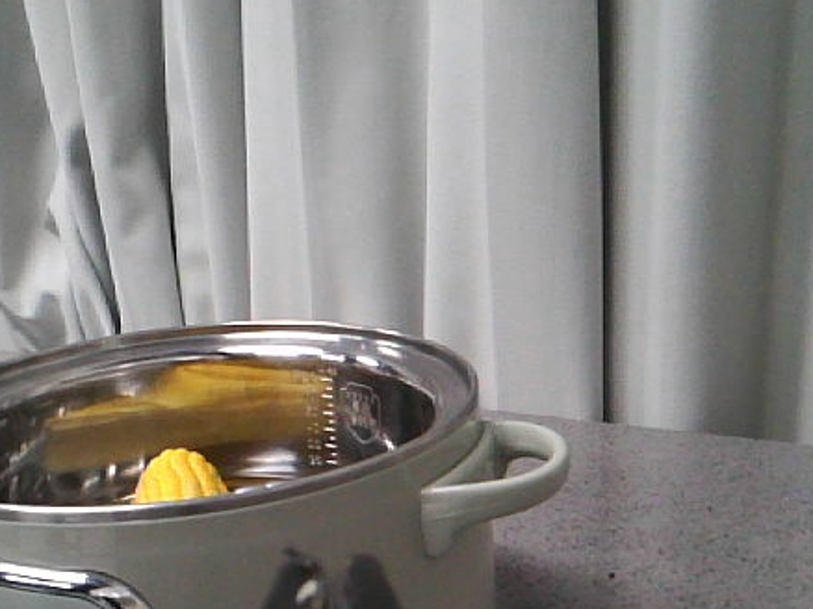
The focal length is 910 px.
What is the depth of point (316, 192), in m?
0.778
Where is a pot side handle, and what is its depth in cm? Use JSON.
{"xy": [455, 505], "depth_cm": 29.2}
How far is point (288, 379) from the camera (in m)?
0.483
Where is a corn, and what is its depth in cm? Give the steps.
Position in the image: (175, 476)
Opposite edges: (140, 479), (216, 468)
Size in pixels = sqrt((216 - 140)^2 + (479 - 468)^2) = 77 px
True size: about 3.5 cm
Depth = focal length * true size / size in pixels = 910 * 3.5 / 77 = 41.4 cm
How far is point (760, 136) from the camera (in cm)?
63.8
